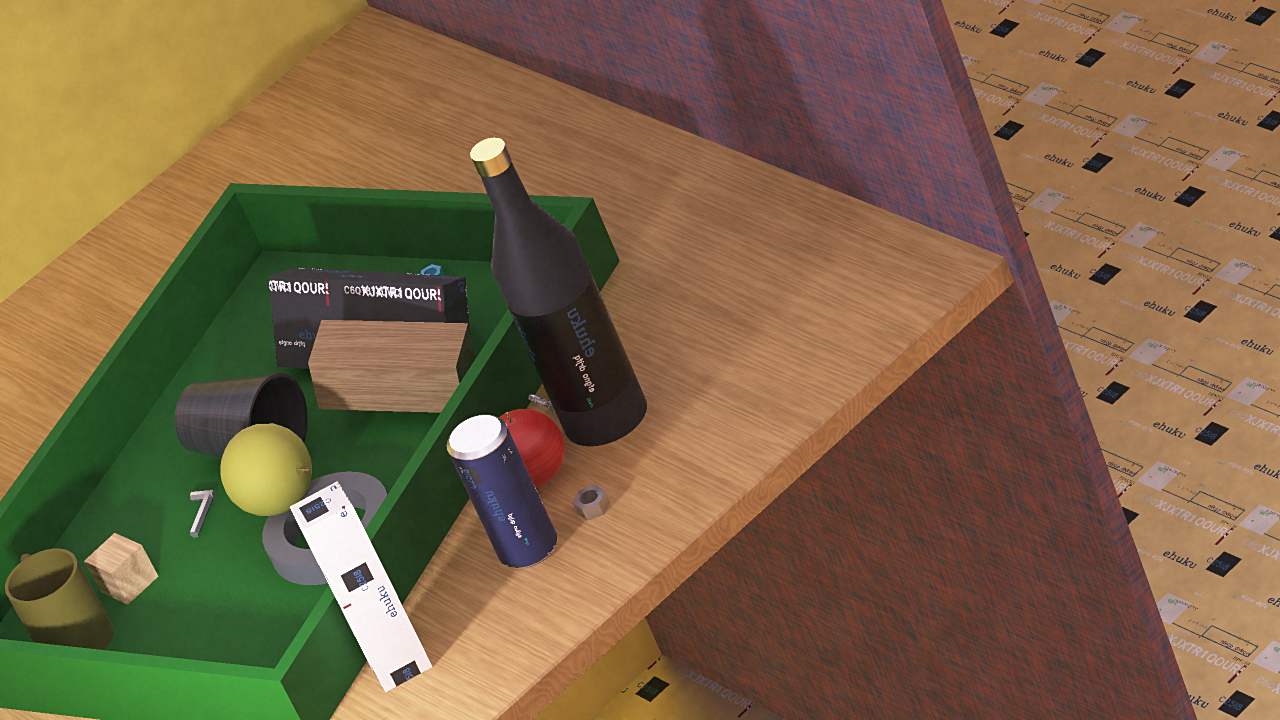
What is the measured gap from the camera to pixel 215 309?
13.931ft

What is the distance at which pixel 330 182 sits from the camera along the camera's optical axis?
4360 mm

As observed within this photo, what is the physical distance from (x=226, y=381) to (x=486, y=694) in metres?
0.462

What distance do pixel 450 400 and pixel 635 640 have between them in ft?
4.022

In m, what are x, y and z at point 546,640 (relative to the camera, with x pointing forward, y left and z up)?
(3.750, 0.077, -0.230)

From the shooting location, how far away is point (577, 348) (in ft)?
12.650

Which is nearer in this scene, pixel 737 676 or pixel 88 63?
pixel 88 63

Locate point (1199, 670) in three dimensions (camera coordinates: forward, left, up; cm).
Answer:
(483.0, -59.0, -32.8)

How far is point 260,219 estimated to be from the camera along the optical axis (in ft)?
14.022

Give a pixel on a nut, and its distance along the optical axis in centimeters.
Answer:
(591, 502), 386.6 centimeters

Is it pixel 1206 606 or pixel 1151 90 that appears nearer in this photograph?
pixel 1206 606

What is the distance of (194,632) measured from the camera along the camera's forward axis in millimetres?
3904

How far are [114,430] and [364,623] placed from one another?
49.8 centimetres

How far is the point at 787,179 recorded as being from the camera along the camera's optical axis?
4124 mm

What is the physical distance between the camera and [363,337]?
399.5cm

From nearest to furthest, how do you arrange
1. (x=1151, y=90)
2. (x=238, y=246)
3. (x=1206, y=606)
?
(x=238, y=246) < (x=1206, y=606) < (x=1151, y=90)

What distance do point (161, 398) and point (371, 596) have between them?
53.9 centimetres

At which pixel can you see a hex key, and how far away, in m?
[202,510], 4.018 m

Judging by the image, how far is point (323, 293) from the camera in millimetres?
4079
